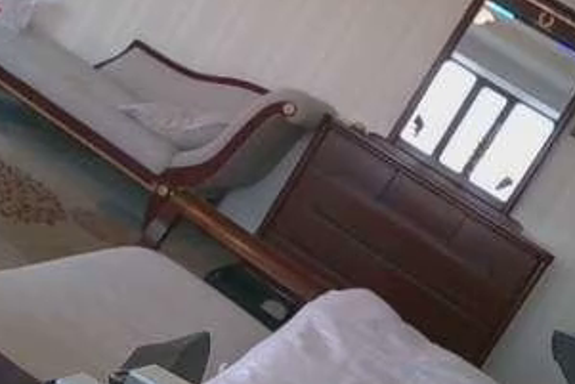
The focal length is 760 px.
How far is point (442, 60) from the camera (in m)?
3.567
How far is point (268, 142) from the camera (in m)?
3.255
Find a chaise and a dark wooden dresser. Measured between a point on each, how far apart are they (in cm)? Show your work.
Chaise: pixel (214, 134), depth ≈ 316.0 cm
Dark wooden dresser: pixel (363, 213), depth ≈ 322.7 cm
Gap across the image ≈ 70.7 cm
Depth gap = 322.7 - 316.0 = 6.7 cm
Total distance = √(gap across the image² + depth gap²) = √(70.7² + 6.7²) = 71.0 cm
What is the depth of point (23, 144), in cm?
334.3
